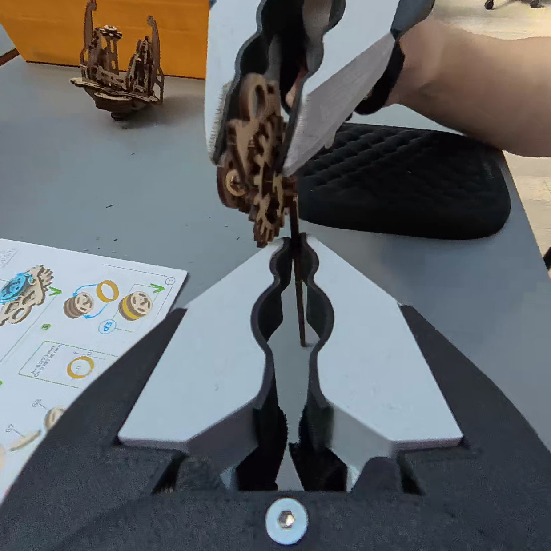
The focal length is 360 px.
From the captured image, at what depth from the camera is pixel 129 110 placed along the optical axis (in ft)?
1.168

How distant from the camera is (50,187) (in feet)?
1.005

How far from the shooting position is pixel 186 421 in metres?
0.069

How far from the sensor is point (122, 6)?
0.381m

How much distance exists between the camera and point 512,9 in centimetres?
283.5

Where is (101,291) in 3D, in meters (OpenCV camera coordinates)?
(-0.110, 0.011, 0.237)

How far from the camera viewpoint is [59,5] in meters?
0.398

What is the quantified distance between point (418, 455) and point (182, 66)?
47.3cm

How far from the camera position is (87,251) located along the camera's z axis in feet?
0.856

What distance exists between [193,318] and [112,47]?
345mm

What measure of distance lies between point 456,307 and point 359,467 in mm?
181

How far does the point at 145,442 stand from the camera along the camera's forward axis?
66mm

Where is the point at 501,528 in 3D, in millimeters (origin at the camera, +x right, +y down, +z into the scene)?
(33, 37, 51)

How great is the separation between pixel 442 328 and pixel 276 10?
0.185m

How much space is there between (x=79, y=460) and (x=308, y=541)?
4.1 centimetres

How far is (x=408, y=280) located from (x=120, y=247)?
0.202 m

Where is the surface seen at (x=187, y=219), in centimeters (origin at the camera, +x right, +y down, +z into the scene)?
(-6.6, -4.3, 27.9)

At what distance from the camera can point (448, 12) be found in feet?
9.217
